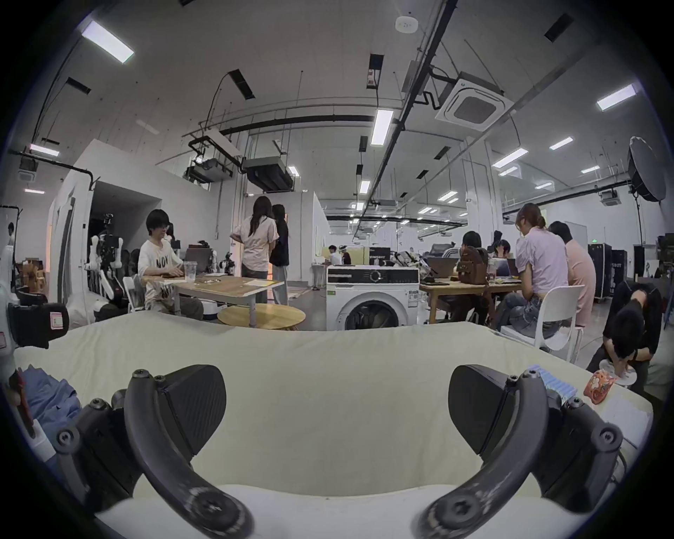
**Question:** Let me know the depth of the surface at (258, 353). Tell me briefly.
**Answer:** I'd say 61.7 centimetres.

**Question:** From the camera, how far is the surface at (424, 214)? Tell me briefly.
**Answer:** That's 786.4 centimetres.

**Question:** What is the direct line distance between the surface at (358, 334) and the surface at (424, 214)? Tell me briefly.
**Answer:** Estimated: 835.4 centimetres.

